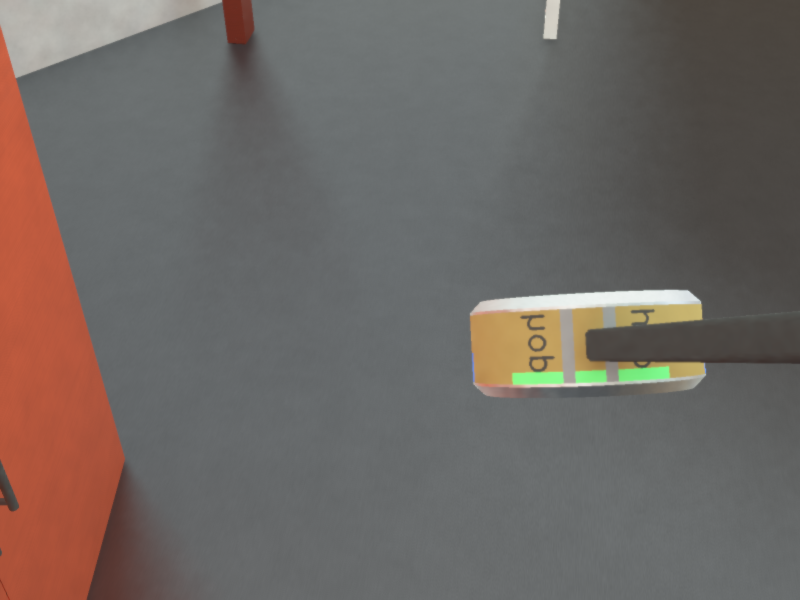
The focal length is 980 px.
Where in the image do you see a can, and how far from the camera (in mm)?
(555, 345), 328 mm

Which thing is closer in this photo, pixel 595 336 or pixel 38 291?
pixel 595 336

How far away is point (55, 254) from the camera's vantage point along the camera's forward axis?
1274 mm

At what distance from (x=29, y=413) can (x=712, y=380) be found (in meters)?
1.125

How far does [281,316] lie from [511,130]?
848 millimetres

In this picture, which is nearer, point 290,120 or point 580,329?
point 580,329

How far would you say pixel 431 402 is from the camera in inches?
65.90

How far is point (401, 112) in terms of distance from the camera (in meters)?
2.452

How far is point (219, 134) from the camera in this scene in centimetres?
237.9

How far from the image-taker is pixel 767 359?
0.285m

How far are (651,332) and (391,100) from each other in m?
2.259

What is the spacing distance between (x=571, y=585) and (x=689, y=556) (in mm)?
185

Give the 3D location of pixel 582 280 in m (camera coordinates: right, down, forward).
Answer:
(0.360, -0.038, 1.926)

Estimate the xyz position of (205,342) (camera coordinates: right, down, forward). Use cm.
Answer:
(-35.8, 7.8, 179.8)

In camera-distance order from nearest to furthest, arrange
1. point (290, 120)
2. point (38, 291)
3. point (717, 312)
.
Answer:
point (38, 291)
point (717, 312)
point (290, 120)

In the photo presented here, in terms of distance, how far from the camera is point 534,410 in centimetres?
165.7

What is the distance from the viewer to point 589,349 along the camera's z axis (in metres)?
0.318

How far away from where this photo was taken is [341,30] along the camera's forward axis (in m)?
2.827
